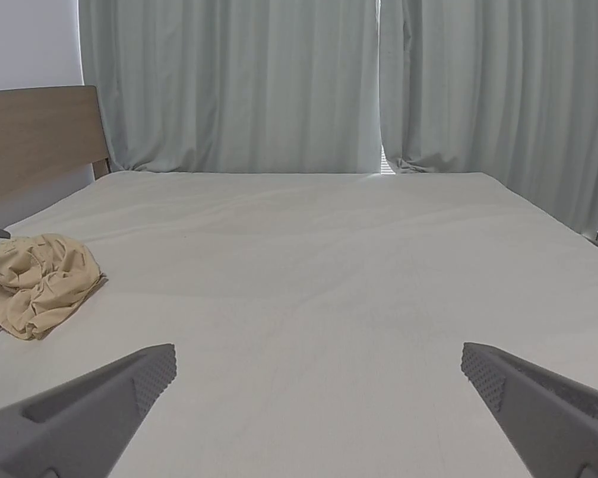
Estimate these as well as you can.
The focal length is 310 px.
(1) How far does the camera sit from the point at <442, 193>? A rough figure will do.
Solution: 110 cm.
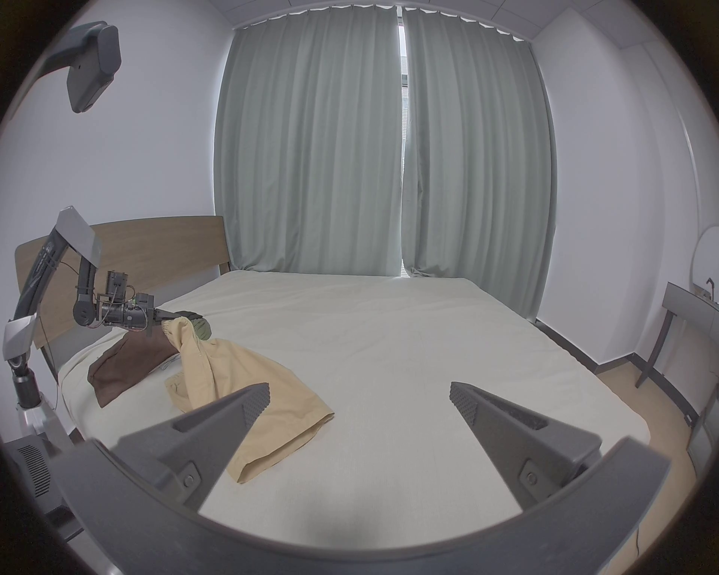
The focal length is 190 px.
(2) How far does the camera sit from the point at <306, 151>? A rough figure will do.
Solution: 121 cm.
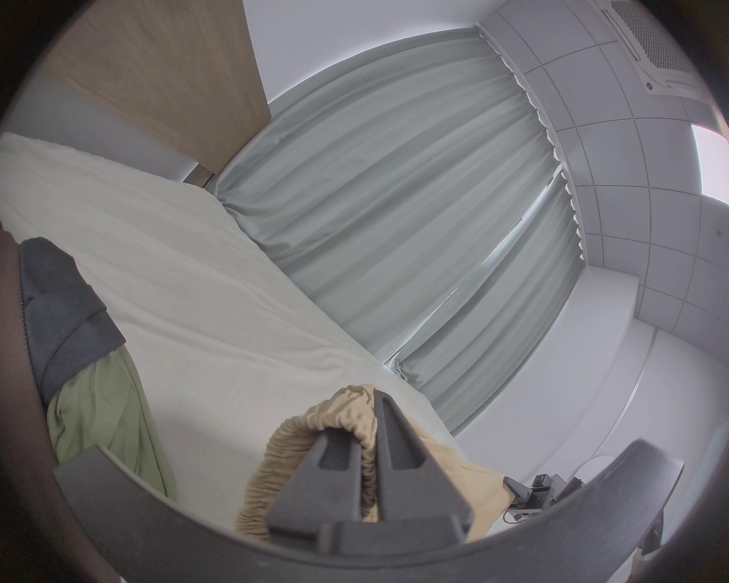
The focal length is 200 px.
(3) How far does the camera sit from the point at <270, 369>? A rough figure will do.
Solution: 32 cm.
